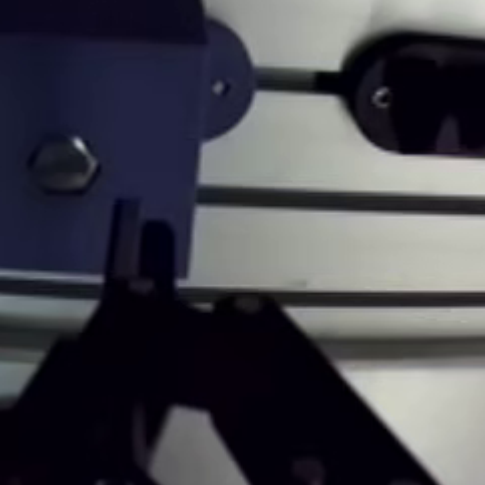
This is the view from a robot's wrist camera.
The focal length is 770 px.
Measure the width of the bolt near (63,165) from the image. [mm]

19 millimeters

